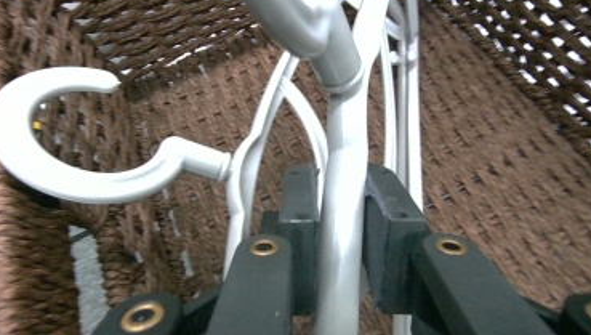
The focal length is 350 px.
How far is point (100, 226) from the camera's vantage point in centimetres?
15.1

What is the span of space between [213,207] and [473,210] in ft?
0.506

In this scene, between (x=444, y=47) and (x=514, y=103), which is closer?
(x=514, y=103)

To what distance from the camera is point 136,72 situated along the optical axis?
25.0cm

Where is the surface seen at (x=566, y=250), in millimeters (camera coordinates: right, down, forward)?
(147, 45, 182)

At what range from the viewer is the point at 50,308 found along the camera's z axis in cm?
10.6

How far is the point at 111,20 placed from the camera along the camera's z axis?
217mm

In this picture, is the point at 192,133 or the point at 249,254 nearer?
the point at 249,254

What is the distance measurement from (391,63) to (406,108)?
4.0 centimetres

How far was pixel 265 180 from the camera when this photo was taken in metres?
0.222

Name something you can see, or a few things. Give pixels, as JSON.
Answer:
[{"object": "hanger", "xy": [340, 175]}]

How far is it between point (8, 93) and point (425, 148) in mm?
206

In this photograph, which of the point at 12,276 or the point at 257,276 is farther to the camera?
the point at 12,276

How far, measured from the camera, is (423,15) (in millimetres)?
266

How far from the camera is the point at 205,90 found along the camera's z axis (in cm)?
25.4

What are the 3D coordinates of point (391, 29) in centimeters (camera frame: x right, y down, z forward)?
(7.0, -10.1, 25.0)

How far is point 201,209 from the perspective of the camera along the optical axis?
21.5 centimetres
